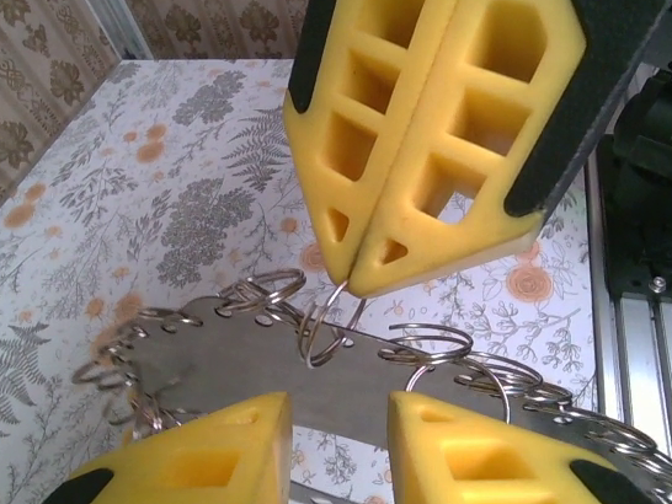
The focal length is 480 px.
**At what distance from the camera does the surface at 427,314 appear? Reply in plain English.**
17.2 inches from the camera.

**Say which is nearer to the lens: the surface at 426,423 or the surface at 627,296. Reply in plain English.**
The surface at 426,423, it seems.

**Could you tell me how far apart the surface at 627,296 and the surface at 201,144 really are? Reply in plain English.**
Just about 20.3 inches.

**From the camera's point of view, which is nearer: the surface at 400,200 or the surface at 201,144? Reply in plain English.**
The surface at 400,200 is in front.

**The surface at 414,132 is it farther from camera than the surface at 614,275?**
No

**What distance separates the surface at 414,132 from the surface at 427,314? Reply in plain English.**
Somewhere around 14.7 inches.

